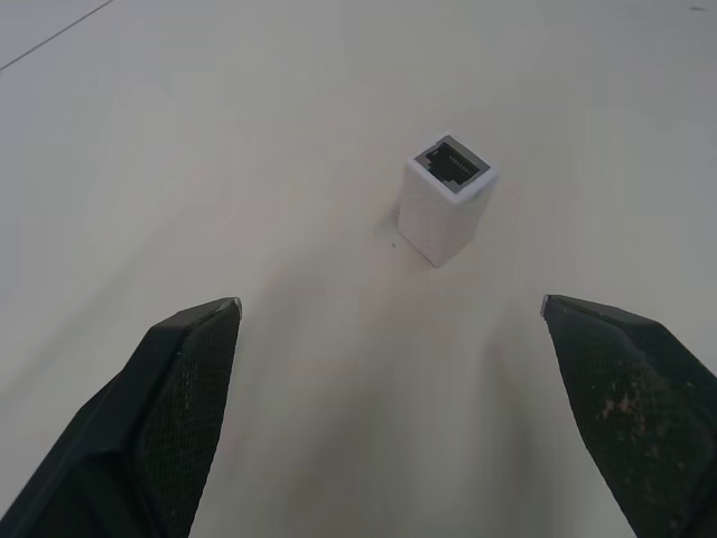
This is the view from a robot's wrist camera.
[request] I'd like the distance from the camera to pixel 318,451.
Options: 11.2 cm | 6.7 cm
[reply] 11.2 cm
[request] Looking at this photo, what's the depth of pixel 407,275?
Options: 46.3 cm | 83.7 cm | 25.6 cm | 14.1 cm
[reply] 14.1 cm
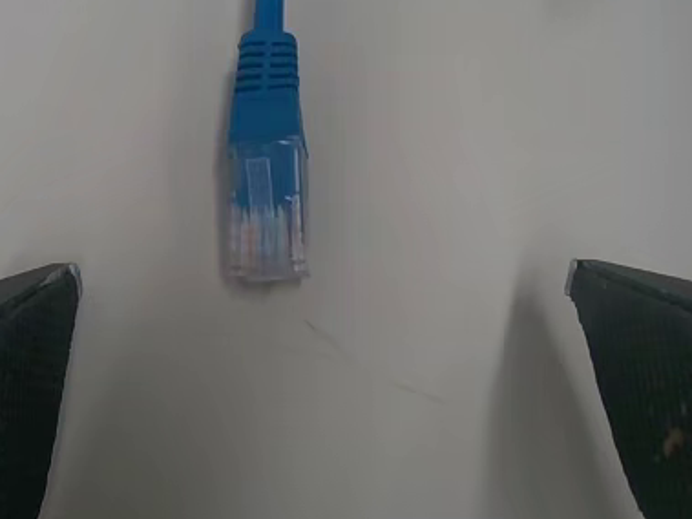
[request] I'd like the distance from the camera to pixel 94,150.
Options: 23.9 cm | 2.5 cm | 11.3 cm | 5.3 cm
[reply] 11.3 cm
[request] Looking at this photo, what's the depth of pixel 417,225?
Options: 12.0 cm | 22.4 cm | 41.9 cm
[reply] 12.0 cm
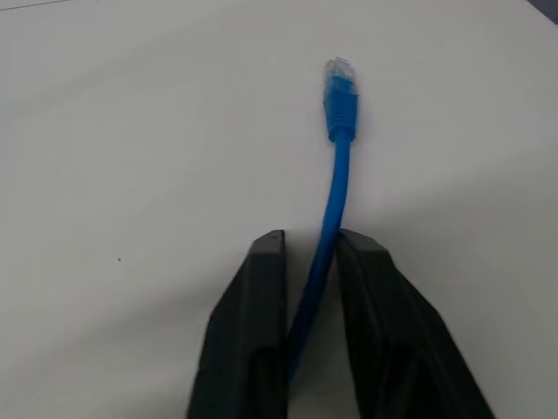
[request] I'd like the distance from the camera to pixel 371,163.
Options: 11.1 cm | 3.6 cm | 6.3 cm
[reply] 11.1 cm
[request] Looking at this photo, what's the depth of pixel 350,114?
Options: 23.1 cm | 4.9 cm | 10.6 cm
[reply] 10.6 cm
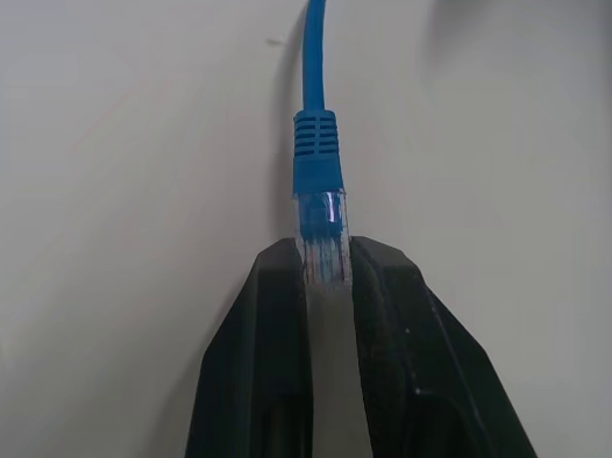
[request] I'd like the distance from the camera to pixel 1,405.
Options: 2.5 cm | 5.9 cm | 3.9 cm | 9.0 cm
[reply] 9.0 cm
[request] Looking at this photo, what's the depth of pixel 482,395?
Options: 6.2 cm | 3.1 cm
[reply] 6.2 cm
